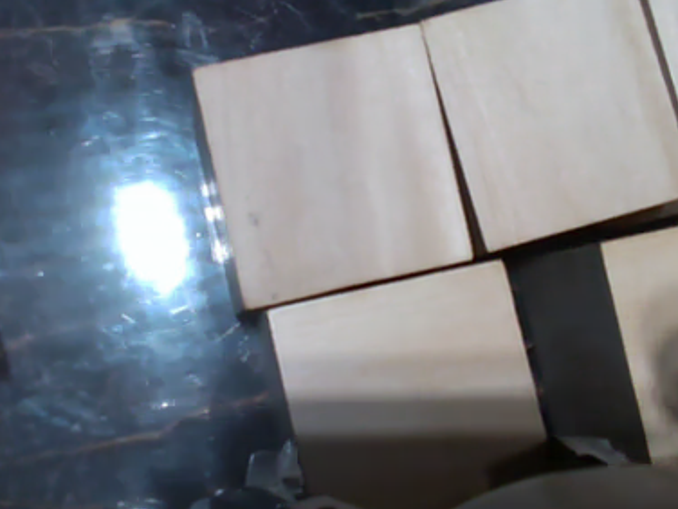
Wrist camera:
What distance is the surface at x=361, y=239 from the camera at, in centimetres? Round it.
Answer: 20
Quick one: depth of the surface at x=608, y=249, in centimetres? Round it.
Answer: 21
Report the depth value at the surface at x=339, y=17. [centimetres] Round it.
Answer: 26
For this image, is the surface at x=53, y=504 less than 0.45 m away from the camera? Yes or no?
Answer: yes
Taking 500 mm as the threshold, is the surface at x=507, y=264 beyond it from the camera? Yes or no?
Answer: no
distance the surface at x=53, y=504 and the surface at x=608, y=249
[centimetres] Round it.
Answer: 17
